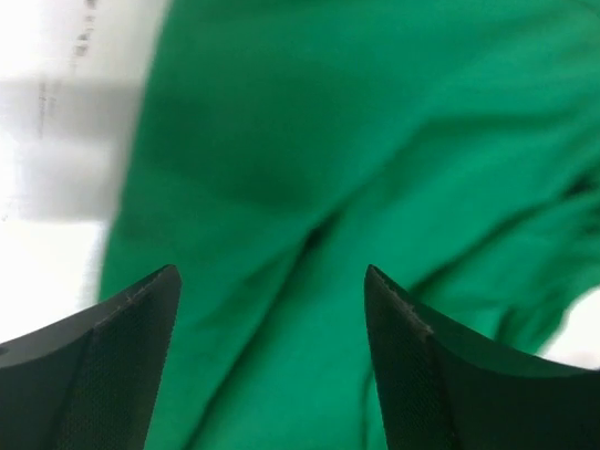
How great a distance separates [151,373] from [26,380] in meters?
0.06

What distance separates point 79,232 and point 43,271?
0.065 ft

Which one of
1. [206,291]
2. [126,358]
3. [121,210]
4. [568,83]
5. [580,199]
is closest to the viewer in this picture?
[126,358]

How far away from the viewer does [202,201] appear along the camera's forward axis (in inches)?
6.29

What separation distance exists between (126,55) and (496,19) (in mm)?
140

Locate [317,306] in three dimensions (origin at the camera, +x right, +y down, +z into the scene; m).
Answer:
(0.008, 0.039, 0.206)

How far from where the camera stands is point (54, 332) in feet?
0.28

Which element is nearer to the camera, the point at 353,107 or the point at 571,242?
the point at 353,107

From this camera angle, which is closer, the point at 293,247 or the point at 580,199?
the point at 293,247

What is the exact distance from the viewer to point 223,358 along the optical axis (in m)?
0.21

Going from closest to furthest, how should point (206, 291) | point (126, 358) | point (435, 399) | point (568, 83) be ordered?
point (435, 399), point (126, 358), point (206, 291), point (568, 83)

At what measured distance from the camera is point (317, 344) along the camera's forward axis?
22.3 cm

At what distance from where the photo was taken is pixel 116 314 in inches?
3.83

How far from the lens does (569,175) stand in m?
0.24

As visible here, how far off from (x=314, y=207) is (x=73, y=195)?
0.284 ft

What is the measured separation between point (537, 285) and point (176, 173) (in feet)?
0.76

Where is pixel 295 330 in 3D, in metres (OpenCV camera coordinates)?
(-0.002, 0.050, 0.208)

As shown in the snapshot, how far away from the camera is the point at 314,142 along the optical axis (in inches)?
6.38

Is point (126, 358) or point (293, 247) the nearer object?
point (126, 358)

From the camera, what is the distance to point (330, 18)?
0.473 ft

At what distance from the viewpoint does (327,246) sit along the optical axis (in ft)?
0.63

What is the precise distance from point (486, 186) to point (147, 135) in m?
0.16

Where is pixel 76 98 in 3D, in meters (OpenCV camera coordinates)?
(-0.066, -0.038, 0.126)
